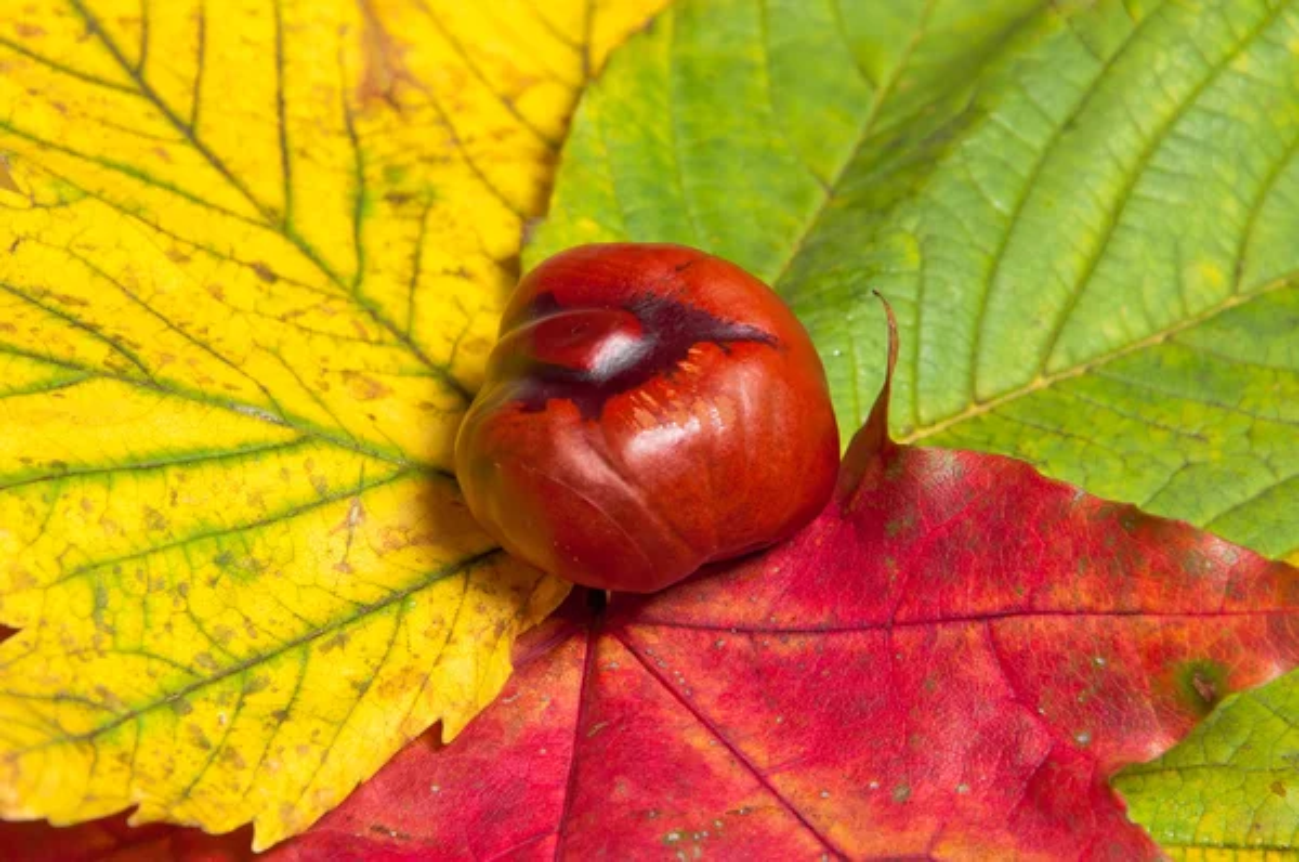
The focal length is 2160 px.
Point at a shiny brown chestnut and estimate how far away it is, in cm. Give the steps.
Position in the image: (646, 416)
Endpoints: (455, 451), (828, 390)
Size in the image = sqrt((828 - 455)^2 + (451 - 390)^2) = 378 px
True size ≈ 3.1 cm
Depth = focal length * true size / size in the image = 2160 * 3.1 / 378 = 17.7 cm
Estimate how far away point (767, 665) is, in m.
0.185
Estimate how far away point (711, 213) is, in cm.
22.1
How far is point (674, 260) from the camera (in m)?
0.186
